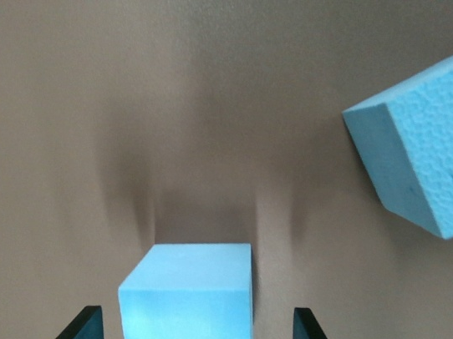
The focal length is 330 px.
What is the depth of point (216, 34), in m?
0.173
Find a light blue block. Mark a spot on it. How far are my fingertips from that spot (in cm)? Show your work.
Where the fingertips would meet: pixel (197, 326), depth ≈ 16.4 cm
Light blue block: pixel (186, 296), depth ≈ 14.6 cm
Forward = object depth − fingertip depth = 14.6 − 16.4 = -1.8 cm
Right of the fingertips ≈ -0.4 cm
Down from the fingertips ≈ -2.0 cm
Distance = √(forward² + right² + down²) = √((-1.8)² + (-0.4)² + (-2.0)²) = 2.7 cm
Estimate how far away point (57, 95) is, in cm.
19.0
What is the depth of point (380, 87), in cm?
17.1
